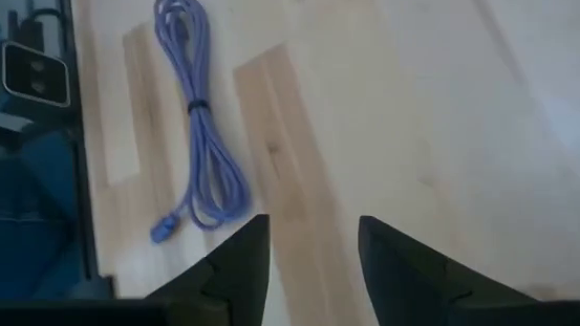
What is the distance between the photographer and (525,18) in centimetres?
15.1

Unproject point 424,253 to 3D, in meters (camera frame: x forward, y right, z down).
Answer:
(0.078, 0.031, 0.021)

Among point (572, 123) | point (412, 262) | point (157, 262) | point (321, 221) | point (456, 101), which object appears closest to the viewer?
point (412, 262)

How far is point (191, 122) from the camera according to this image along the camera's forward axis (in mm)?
225

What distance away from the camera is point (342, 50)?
0.19m

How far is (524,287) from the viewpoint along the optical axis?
0.451ft

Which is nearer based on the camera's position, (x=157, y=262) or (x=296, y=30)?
(x=296, y=30)

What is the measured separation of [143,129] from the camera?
26.3cm

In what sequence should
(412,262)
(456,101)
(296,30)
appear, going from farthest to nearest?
1. (296,30)
2. (456,101)
3. (412,262)

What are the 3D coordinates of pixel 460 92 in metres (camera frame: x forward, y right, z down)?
(0.159, 0.078, -0.032)

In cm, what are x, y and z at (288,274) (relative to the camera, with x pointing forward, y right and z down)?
(18.8, -0.1, 6.1)

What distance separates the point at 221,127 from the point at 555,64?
0.575ft

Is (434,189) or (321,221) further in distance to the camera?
(321,221)

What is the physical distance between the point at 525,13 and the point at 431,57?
0.04 m

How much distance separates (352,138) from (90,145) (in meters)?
0.23

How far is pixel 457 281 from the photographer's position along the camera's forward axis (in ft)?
0.21

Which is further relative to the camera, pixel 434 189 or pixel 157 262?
pixel 157 262

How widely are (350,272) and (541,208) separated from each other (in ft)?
0.28

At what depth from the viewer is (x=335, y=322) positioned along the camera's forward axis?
0.17m

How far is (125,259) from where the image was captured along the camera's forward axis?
253mm

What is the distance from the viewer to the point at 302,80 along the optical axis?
201mm

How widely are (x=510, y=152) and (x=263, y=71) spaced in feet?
0.46

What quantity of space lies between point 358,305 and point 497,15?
14.9 cm
